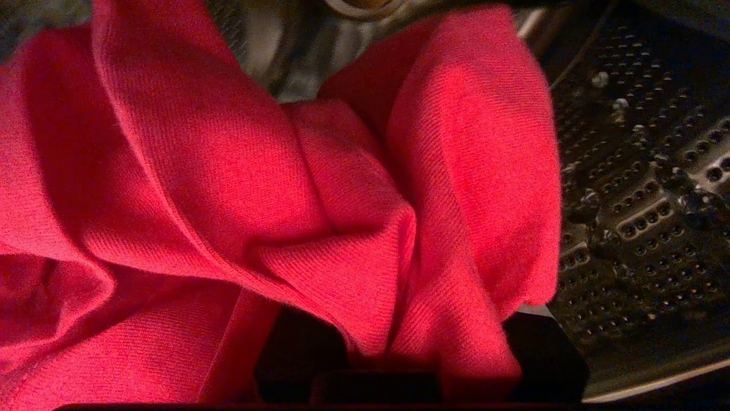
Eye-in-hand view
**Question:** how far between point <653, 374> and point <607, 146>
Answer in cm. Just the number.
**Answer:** 22.6

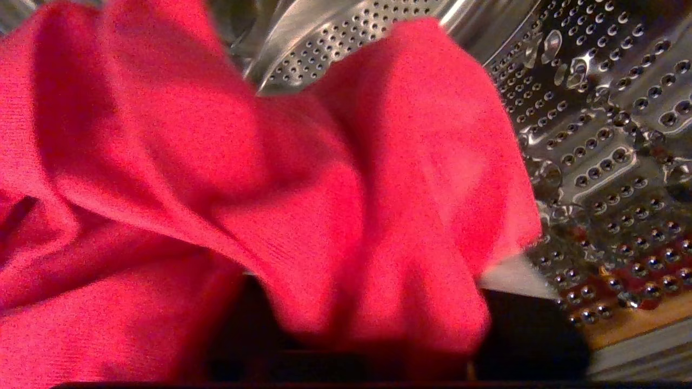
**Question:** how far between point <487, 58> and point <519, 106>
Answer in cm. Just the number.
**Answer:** 7.5

